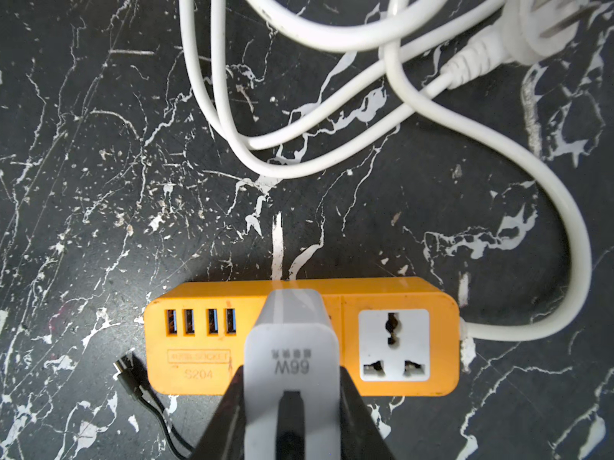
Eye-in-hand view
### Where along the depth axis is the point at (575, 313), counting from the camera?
14.9 cm from the camera.

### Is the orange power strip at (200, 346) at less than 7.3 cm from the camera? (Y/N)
N

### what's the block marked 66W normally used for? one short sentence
It's a charger for powering or charging devices from a mains socket.

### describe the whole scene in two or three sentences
An orange power strip with four USB ports and a mains socket sits on a dark, white-veined surface, with its white cable coiled above it and the plug at the top right. A pale charger marked 66W is between dark gripper fingers at the bottom centre, in front of the strip. A thin black cable with small connectors lies at the lower left.

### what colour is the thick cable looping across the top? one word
White

